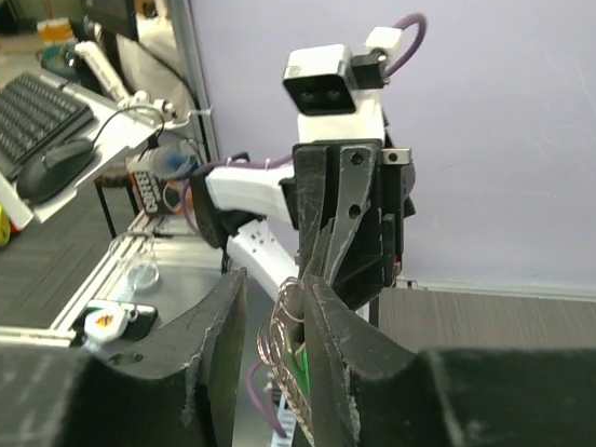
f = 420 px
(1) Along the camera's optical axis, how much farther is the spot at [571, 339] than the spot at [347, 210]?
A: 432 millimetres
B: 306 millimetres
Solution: A
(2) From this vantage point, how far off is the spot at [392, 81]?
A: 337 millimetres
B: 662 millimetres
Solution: B
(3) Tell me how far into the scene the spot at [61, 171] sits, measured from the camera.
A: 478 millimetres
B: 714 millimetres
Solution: A
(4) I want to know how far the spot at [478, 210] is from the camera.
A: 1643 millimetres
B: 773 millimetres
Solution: B
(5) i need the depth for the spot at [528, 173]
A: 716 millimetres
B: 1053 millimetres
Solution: A
